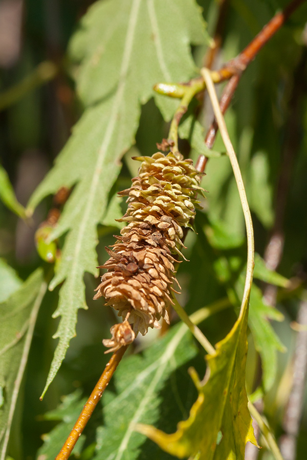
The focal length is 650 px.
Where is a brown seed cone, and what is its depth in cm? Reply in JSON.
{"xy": [149, 243], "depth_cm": 8.2}
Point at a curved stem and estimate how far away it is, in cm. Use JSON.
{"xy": [238, 183], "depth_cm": 9.1}
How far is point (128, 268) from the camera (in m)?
0.080
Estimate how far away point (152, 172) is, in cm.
9.0
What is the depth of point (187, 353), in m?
0.119
